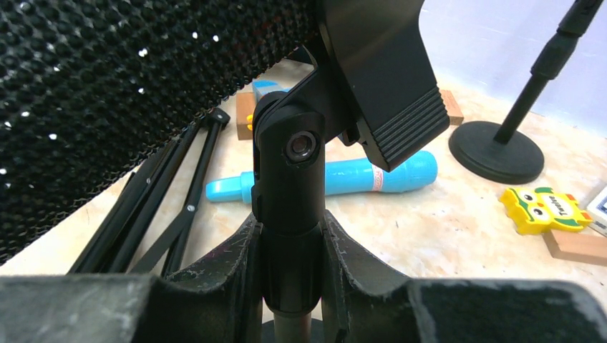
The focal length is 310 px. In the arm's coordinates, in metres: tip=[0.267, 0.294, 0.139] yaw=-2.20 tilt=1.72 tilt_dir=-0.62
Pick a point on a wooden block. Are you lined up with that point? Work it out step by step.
Wooden block: pixel (572, 246)
Spot straight below the gripper: (289, 327)
Error right in the picture ≈ 0.258 m
Error up in the picture ≈ 0.070 m
Picture right, in the arm's axes = (cos(yaw), sin(yaw)) = (cos(-2.20), sin(-2.20)) = (-0.589, -0.808)
Picture up, in the arm's axes = (-sin(yaw), cos(yaw)) = (0.808, -0.589)
Move = error right * picture right + error up * picture up = 0.258 * (-0.589, -0.808) + 0.070 * (0.808, -0.589) = (-0.095, -0.250) m
Goal = tip + move = (0.267, 0.294) + (-0.095, -0.250) = (0.172, 0.044) m
Distance to move = sqrt((-0.095)^2 + (-0.250)^2) = 0.267 m
Lined up (within 0.02 m)? 0.267 >= 0.02, so no
